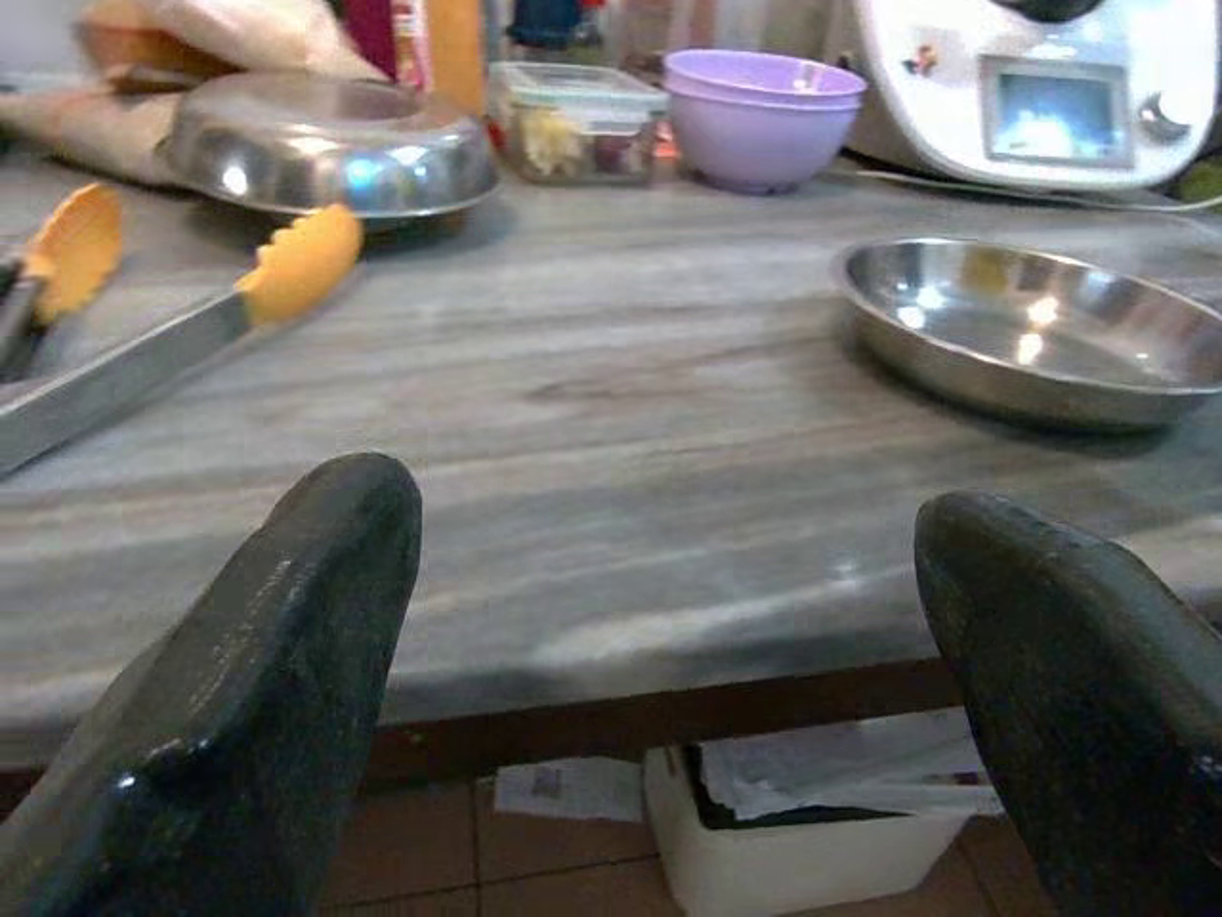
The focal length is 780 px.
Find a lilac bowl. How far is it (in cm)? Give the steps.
Location: (753, 148)
Edge pixels: (676, 139), (838, 148)
Size in pixels = sqrt((838 - 676)**2 + (148 - 139)**2) = 162 px
Actual size ~ 11.2 cm
Depth = focal length * actual size / size in pixels = 780 * 11.2 / 162 = 53.9 cm
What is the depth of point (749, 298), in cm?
36.7
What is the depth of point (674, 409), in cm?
27.4
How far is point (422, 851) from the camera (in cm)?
86.1
